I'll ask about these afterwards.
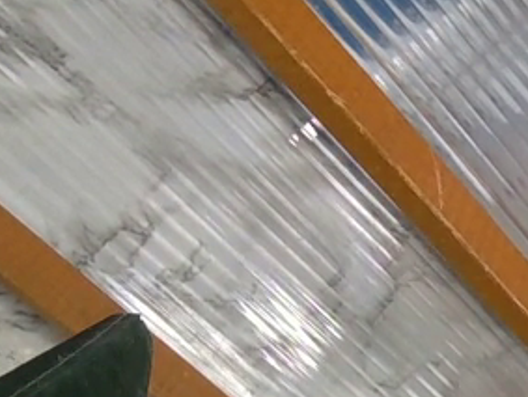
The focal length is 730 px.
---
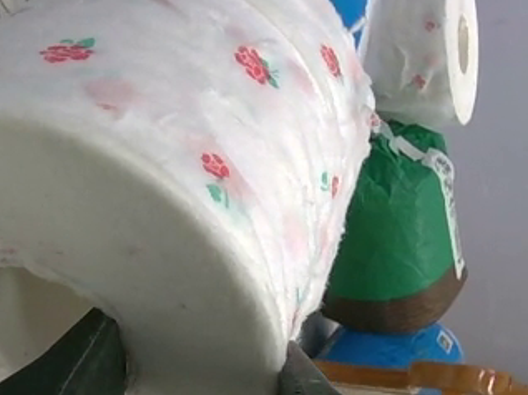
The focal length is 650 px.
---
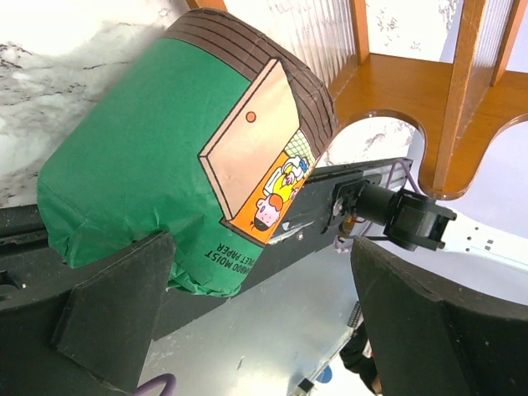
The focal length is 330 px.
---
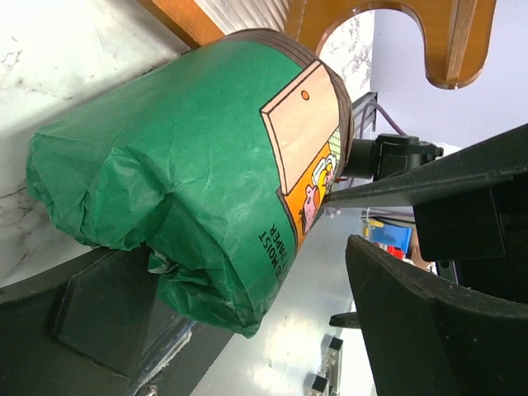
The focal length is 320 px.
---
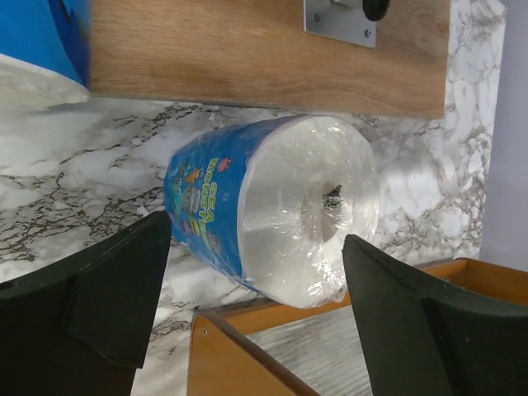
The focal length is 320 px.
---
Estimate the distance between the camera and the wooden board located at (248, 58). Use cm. Roughly 24.2 cm
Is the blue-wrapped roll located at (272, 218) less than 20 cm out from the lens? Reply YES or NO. YES
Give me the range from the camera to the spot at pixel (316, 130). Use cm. Roughly 16.9 cm
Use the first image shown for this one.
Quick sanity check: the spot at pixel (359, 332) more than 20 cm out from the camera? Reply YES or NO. YES
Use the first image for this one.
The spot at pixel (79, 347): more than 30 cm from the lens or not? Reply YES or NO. NO
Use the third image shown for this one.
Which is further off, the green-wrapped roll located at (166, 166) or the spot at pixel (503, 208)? The spot at pixel (503, 208)
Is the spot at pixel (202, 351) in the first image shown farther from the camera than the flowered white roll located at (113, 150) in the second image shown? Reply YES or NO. YES
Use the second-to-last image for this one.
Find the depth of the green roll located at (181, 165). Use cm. Roughly 9.9 cm
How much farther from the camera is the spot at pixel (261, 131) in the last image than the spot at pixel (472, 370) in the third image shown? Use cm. 10.6 cm
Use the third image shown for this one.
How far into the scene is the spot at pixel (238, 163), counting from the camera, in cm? Roughly 14.5 cm
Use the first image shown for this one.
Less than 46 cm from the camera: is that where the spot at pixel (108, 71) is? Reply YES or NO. YES
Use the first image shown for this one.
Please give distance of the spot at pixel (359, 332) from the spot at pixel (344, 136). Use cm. Roughly 19.4 cm
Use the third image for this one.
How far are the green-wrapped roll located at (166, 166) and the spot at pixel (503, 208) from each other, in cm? Roughly 80.1 cm
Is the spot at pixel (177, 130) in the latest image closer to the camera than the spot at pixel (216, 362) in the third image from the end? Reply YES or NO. YES
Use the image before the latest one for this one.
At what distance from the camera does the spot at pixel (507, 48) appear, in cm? Roughly 60.0 cm
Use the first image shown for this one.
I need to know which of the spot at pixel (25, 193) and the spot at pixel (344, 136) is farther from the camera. The spot at pixel (25, 193)
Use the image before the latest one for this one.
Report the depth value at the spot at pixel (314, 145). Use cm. Roughly 13.8 cm
